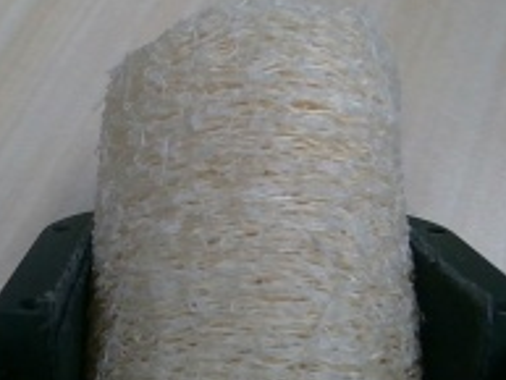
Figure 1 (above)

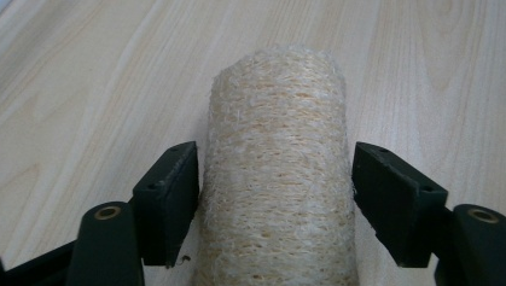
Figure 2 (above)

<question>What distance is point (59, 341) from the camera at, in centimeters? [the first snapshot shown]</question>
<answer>Around 6.4 cm</answer>
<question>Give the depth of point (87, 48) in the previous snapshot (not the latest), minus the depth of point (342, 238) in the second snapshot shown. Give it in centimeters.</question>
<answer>7.8 cm</answer>
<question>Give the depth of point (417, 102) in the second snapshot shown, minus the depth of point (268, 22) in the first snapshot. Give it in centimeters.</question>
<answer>6.1 cm</answer>
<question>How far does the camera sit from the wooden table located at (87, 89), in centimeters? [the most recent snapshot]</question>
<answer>Around 13.1 cm</answer>
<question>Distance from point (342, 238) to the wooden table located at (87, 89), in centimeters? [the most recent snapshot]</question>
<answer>Around 13.4 cm</answer>
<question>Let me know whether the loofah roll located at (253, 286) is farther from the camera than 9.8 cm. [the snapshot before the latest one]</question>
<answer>No</answer>
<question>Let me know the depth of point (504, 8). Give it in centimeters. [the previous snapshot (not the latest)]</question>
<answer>Around 16.6 cm</answer>
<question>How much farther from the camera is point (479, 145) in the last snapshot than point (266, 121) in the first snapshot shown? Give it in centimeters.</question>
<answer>5.7 cm</answer>
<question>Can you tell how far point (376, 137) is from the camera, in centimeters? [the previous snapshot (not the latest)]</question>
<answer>Around 6.9 cm</answer>
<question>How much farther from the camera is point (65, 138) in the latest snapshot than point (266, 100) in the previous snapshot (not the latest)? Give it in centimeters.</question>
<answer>5.8 cm</answer>
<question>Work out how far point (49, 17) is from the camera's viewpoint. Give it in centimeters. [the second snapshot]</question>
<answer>Around 14.7 cm</answer>
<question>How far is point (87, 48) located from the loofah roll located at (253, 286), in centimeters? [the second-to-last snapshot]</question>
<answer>Around 10.9 cm</answer>
